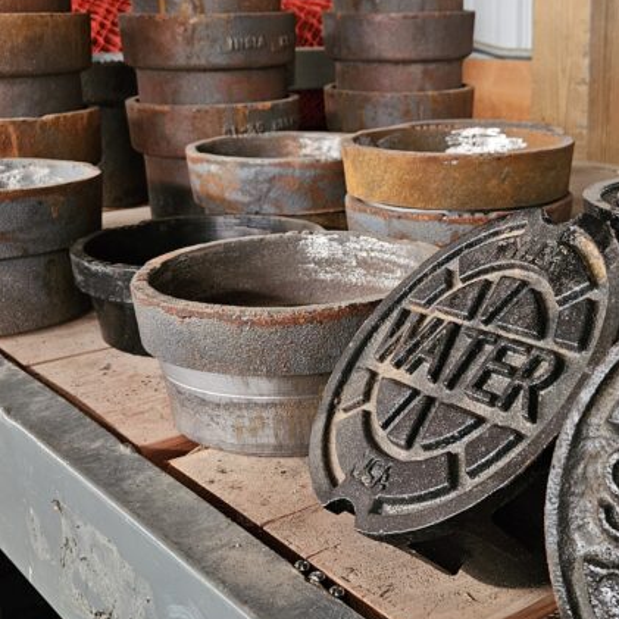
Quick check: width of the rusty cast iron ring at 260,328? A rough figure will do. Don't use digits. Six inches
